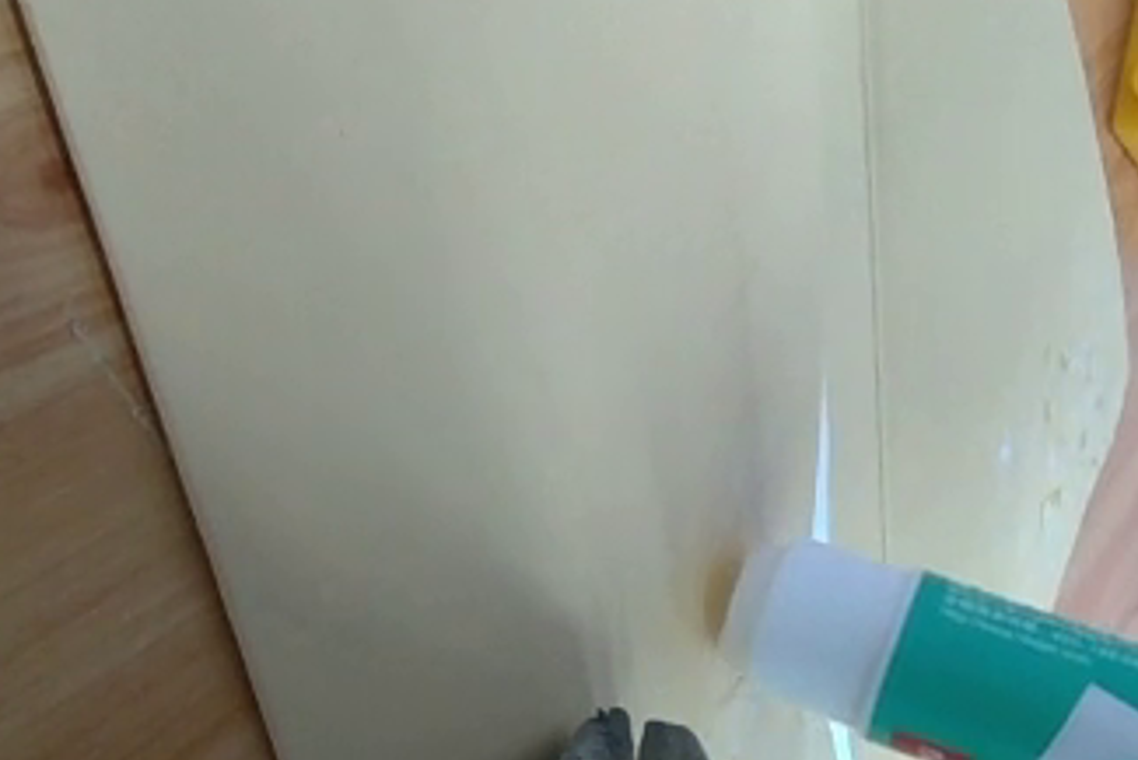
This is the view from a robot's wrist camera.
Q1. Determine the distance from the glue stick seen at 1059,712 to the white cap seen at 821,600. [mm] Use a full sentence.
A1. The 3D distance between the glue stick seen at 1059,712 and the white cap seen at 821,600 comes to 26 mm.

Q2. Teleop here, how wide is the white cap seen at 821,600 so I can set the jaws (mm)? Use a full sentence.
A2. For the white cap seen at 821,600, the width is 18 mm.

